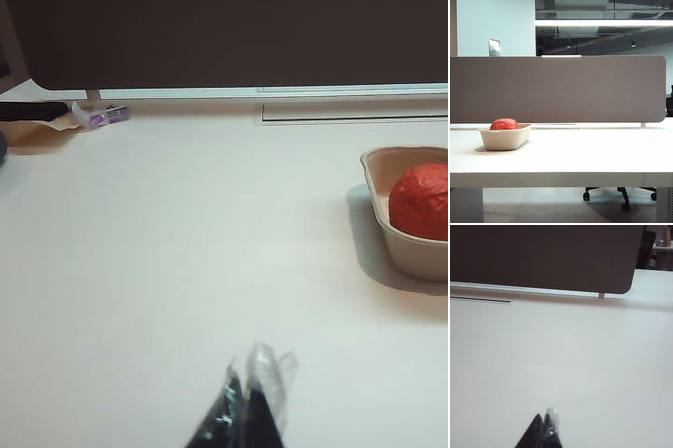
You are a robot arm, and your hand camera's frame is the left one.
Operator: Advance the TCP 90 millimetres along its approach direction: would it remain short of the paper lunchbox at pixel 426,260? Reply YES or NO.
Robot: YES
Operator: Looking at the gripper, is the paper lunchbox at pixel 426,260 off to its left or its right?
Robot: Right
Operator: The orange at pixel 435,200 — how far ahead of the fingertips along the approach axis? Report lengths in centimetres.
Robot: 24.0 centimetres
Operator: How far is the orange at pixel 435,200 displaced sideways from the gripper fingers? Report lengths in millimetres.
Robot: 127 millimetres right
